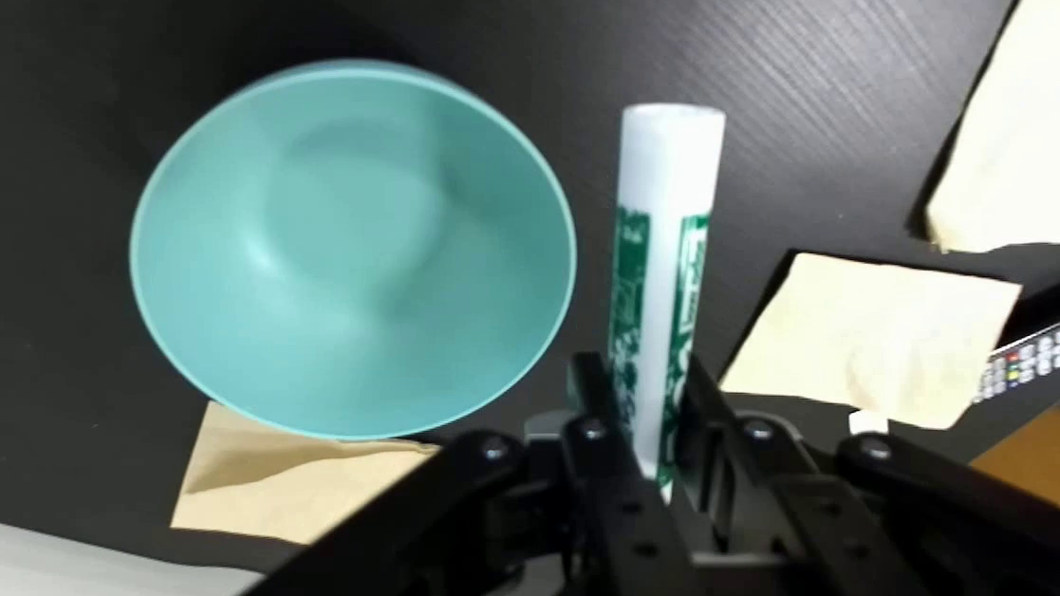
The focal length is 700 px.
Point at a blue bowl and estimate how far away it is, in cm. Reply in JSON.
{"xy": [355, 247], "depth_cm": 34.1}
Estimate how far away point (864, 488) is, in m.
0.116
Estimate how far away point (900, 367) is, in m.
0.468
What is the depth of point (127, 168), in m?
0.297
